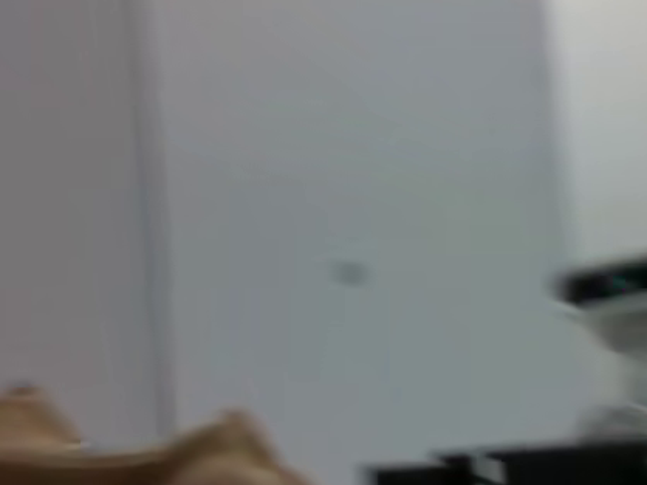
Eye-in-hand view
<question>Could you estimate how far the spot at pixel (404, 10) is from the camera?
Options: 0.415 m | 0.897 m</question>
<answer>0.897 m</answer>
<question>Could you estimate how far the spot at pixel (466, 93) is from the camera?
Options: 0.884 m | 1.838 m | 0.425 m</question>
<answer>0.884 m</answer>
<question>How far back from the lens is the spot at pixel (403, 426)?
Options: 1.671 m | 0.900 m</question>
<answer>0.900 m</answer>
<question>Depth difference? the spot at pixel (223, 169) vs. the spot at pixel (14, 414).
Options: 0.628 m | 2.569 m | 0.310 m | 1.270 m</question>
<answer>0.628 m</answer>
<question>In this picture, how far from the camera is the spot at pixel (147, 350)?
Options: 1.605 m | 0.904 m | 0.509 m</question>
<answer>0.904 m</answer>
